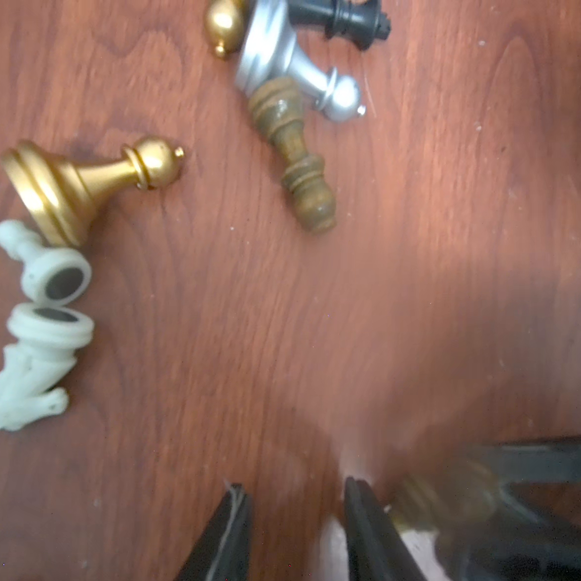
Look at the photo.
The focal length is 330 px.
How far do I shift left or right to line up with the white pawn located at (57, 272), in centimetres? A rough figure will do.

6 to the left

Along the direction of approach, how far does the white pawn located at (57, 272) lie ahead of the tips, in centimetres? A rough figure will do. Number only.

1

